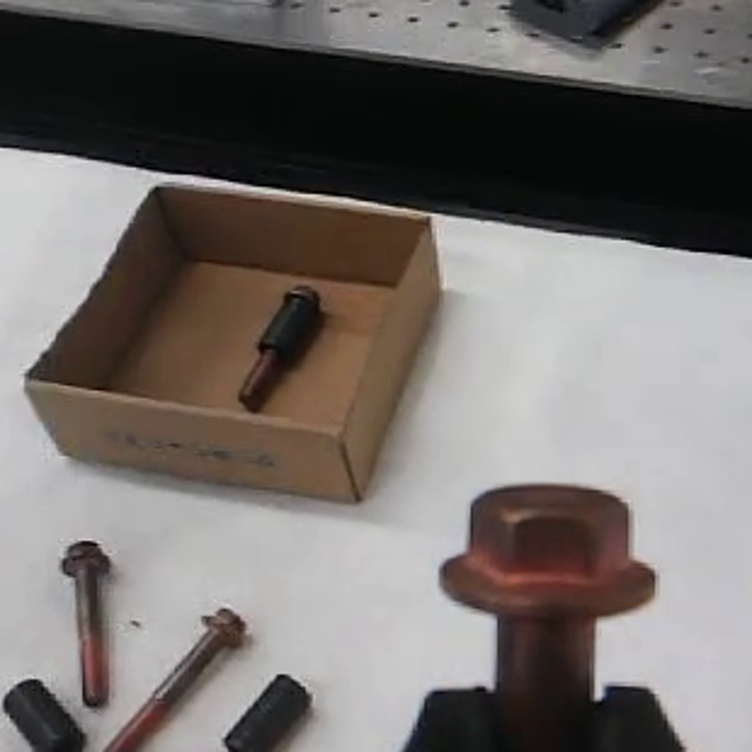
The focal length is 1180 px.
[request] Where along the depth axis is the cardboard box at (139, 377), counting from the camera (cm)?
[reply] 59.1 centimeters
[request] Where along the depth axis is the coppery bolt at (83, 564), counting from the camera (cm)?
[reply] 51.1 centimeters
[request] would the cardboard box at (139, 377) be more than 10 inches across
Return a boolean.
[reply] False
